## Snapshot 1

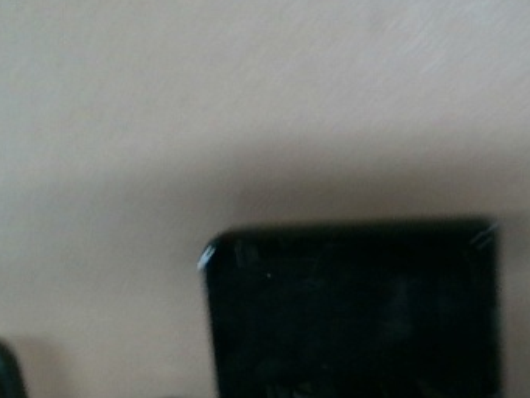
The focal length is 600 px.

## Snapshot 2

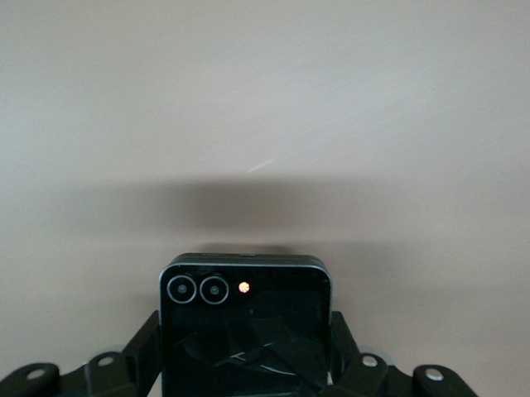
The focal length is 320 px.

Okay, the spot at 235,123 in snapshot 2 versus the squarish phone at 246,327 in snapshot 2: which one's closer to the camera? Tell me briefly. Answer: The squarish phone at 246,327 in snapshot 2 is in front.
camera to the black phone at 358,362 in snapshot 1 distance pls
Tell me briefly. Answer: Close to 14.1 cm.
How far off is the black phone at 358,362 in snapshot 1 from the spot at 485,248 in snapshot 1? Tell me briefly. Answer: I'd say 4.1 cm.
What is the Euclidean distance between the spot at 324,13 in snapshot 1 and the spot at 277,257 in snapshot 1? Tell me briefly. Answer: Best guess: 5.8 cm.
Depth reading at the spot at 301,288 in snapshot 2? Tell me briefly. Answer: I'd say 13.2 cm.
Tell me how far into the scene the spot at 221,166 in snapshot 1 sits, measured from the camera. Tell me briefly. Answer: Somewhere near 15.4 cm.
